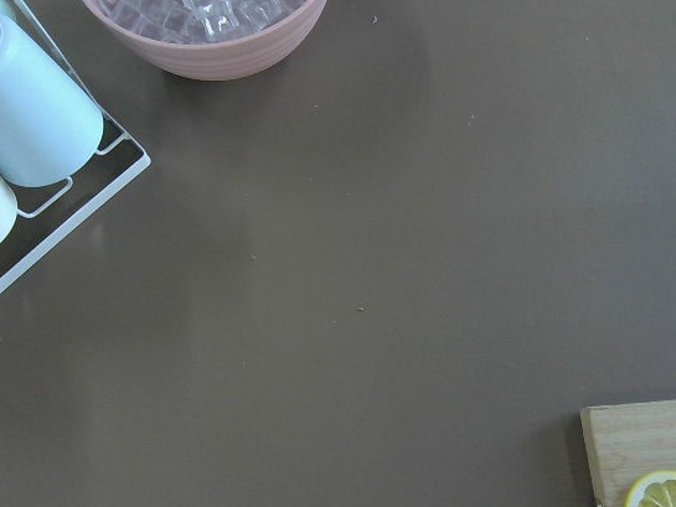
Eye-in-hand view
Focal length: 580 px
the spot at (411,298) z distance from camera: 429 mm.
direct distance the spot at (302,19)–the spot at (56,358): 298 mm.
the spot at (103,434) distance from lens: 396 mm.
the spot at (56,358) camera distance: 410 mm.
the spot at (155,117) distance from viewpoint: 469 mm.
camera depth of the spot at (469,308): 427 mm.
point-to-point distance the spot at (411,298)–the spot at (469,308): 43 mm.
